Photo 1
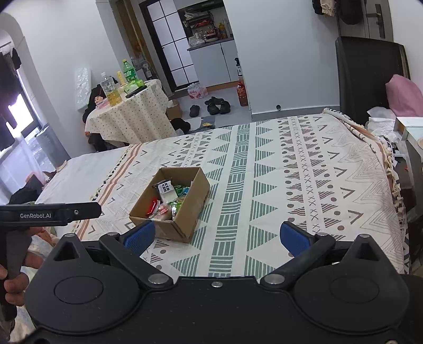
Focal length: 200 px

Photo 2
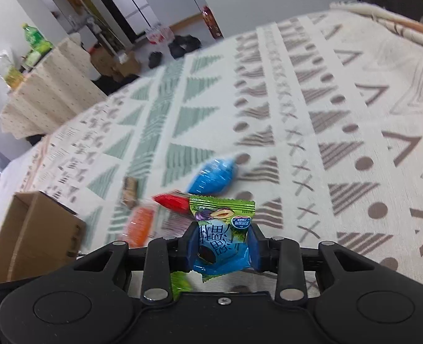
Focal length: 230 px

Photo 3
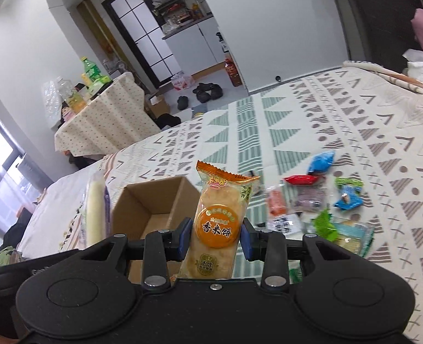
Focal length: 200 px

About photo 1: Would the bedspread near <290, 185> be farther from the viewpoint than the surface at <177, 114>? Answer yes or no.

No.

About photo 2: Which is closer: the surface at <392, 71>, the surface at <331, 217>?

surface at <331, 217>

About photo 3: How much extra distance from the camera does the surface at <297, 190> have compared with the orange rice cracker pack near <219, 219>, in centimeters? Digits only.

19.3

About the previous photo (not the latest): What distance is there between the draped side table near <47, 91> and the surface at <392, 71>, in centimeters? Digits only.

107.6

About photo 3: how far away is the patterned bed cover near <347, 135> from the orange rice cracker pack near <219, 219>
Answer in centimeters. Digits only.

35.5

